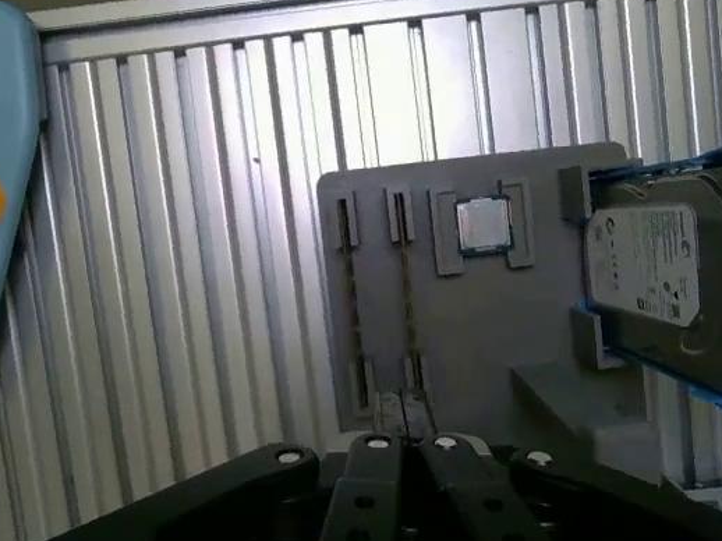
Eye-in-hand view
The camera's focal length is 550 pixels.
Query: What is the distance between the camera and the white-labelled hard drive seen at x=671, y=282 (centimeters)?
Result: 27.1
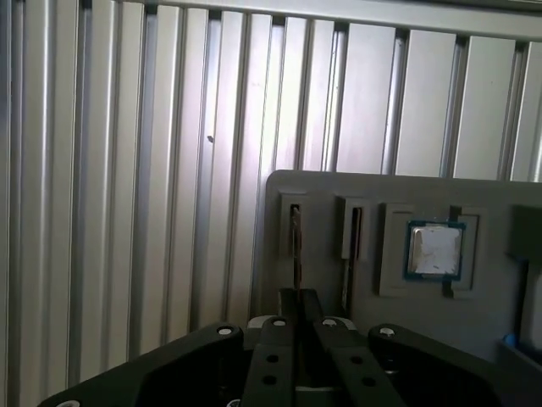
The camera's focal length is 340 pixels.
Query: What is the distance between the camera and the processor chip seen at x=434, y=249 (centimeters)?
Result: 20.4
